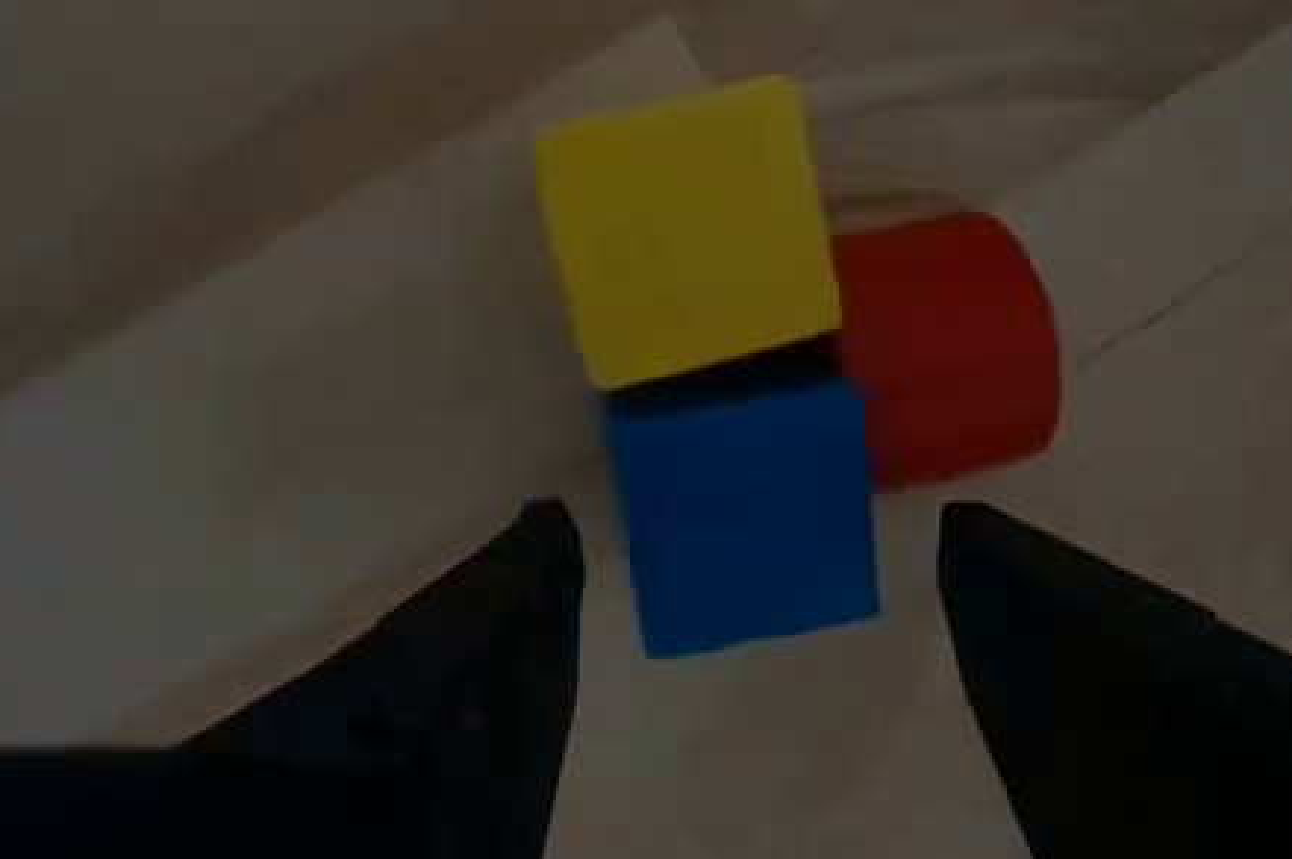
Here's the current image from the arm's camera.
A person faces the camera. To push the blue cube at pixel column 740, row 513 toward the red rounded block at pixel column 957, row 351, which way should they slide it, their left or right? Answer in JSON. -> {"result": "left"}
Would the left-right distance between the yellow cube at pixel column 684, row 230 and the red rounded block at pixel column 957, row 351 start shrinking if the yellow cube at pixel column 684, row 230 rolled toward the right of the picture? Answer in JSON. -> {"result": "yes"}
